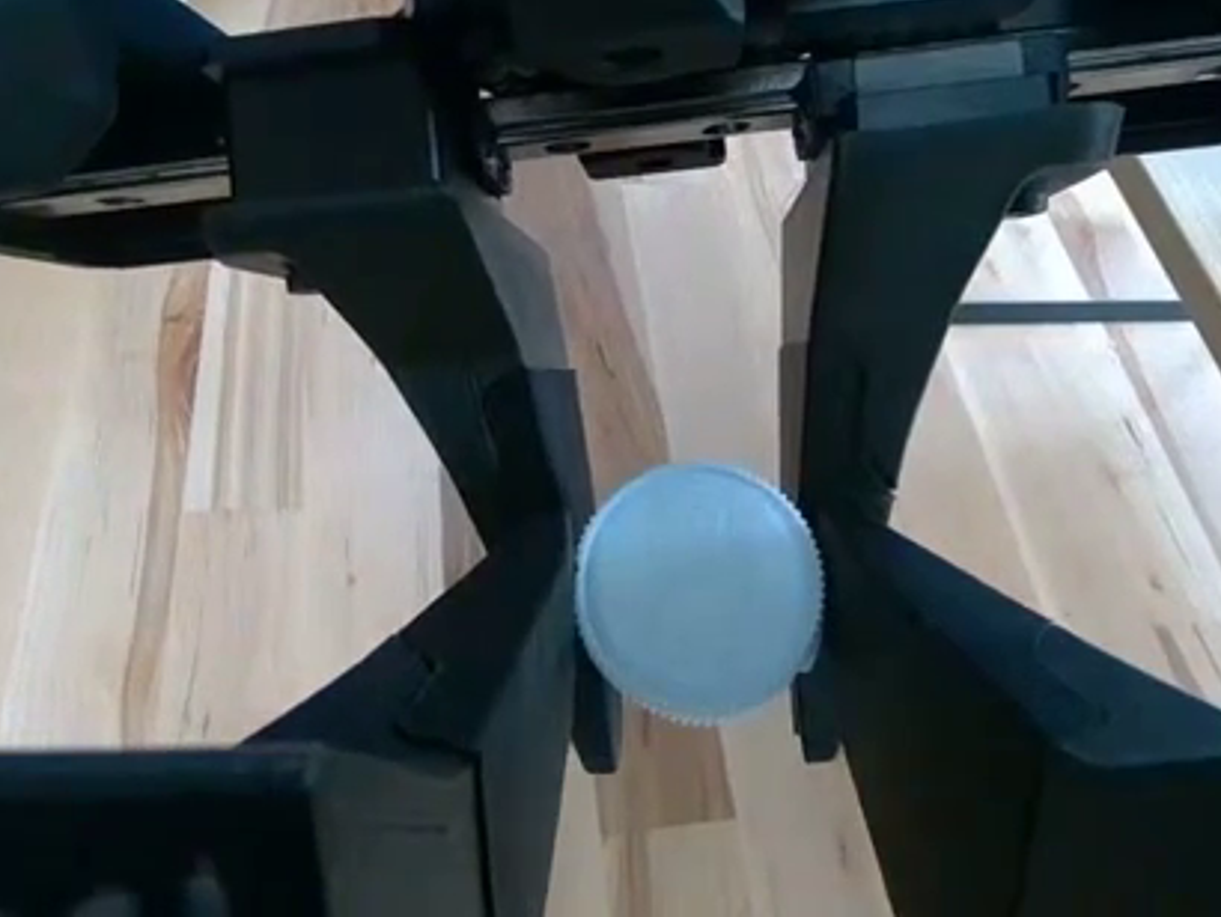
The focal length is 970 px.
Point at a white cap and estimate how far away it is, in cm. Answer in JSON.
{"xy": [698, 561], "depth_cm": 9.8}
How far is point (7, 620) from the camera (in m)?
0.297
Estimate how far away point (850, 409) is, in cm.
12.7
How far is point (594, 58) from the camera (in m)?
0.100
